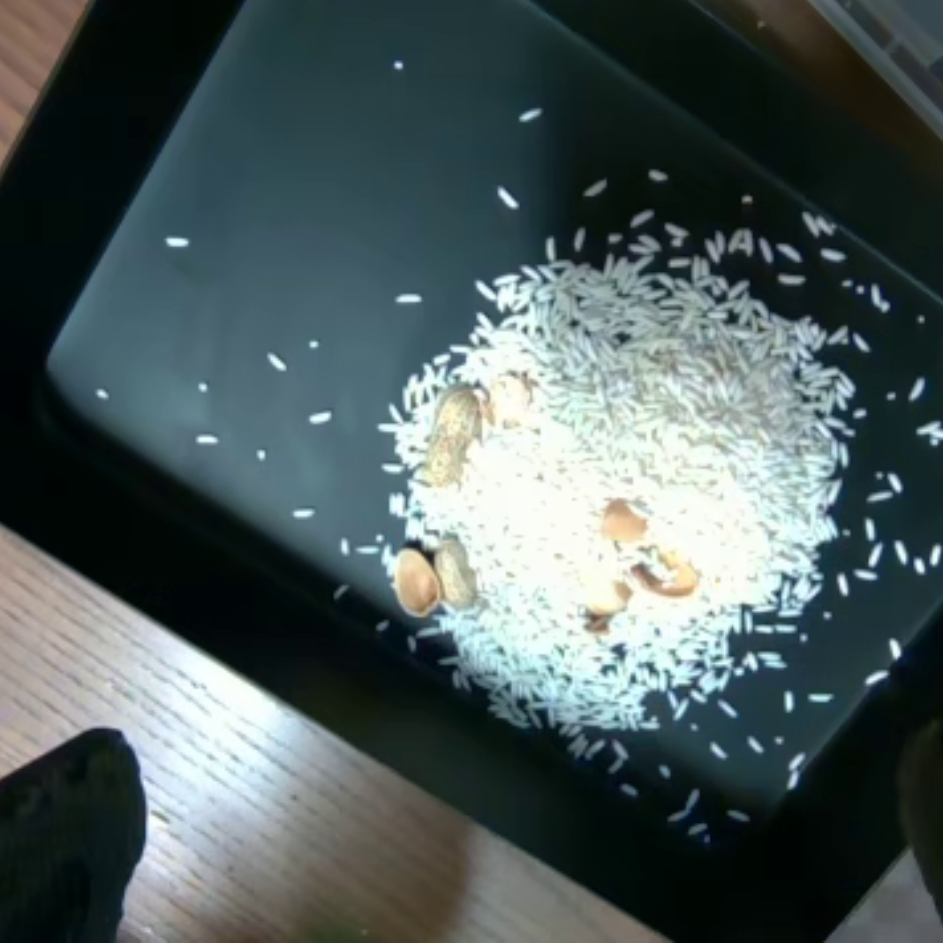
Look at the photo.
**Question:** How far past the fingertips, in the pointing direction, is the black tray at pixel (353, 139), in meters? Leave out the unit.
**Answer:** 0.168

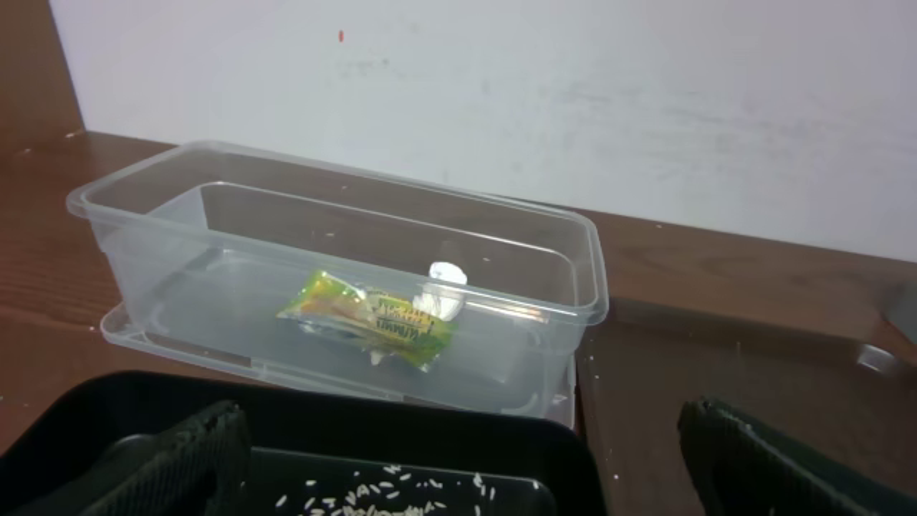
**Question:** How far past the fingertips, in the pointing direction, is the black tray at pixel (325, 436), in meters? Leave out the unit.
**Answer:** 0.119

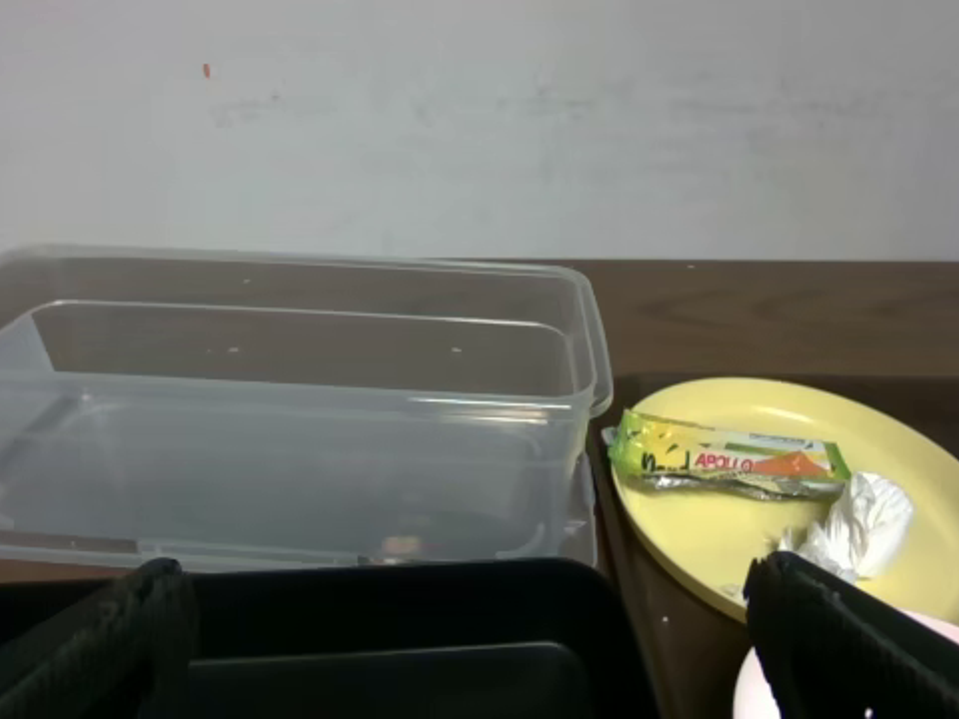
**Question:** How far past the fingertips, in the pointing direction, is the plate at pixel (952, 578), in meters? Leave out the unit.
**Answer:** 0.150

